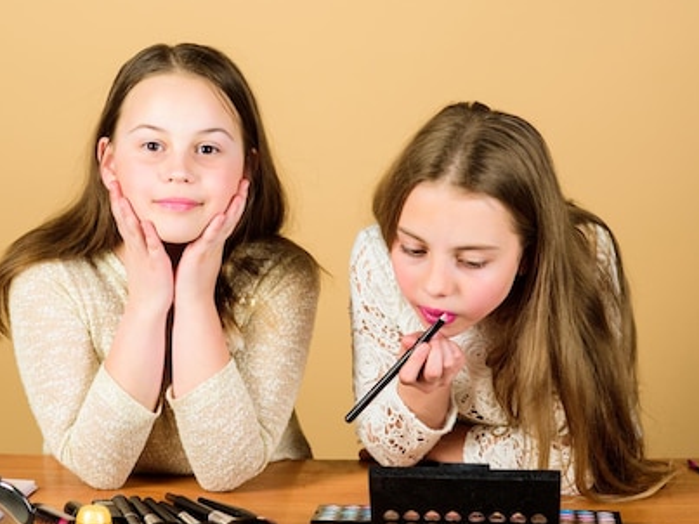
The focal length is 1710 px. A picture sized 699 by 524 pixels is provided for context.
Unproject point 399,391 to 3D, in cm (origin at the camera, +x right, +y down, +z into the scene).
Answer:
(7, 17, 230)

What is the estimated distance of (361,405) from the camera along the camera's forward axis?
2.15m

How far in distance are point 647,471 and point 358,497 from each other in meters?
0.40

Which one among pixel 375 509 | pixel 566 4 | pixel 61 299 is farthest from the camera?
pixel 566 4

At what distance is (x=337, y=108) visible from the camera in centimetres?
374

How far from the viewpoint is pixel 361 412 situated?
228 centimetres

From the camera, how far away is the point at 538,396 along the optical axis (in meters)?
2.30

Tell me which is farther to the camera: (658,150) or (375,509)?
(658,150)

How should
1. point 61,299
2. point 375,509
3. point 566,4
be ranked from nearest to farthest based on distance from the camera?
point 375,509 → point 61,299 → point 566,4

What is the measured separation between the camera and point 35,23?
12.4ft

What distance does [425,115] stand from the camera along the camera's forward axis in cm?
372

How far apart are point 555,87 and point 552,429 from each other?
150 cm

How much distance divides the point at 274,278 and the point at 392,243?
9.5 inches

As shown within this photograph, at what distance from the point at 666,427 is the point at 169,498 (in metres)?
1.88

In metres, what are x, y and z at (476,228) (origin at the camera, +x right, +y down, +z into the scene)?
(0.16, -0.04, 2.18)

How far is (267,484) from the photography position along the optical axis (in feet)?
7.70

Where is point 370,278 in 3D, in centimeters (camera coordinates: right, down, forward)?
(3, 2, 244)

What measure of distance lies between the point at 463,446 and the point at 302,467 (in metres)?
0.23

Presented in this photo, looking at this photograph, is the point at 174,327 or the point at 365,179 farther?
the point at 365,179

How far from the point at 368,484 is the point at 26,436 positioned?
2.01 metres

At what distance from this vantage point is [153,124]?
233 cm

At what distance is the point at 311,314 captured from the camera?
2.47m

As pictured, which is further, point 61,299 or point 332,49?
point 332,49
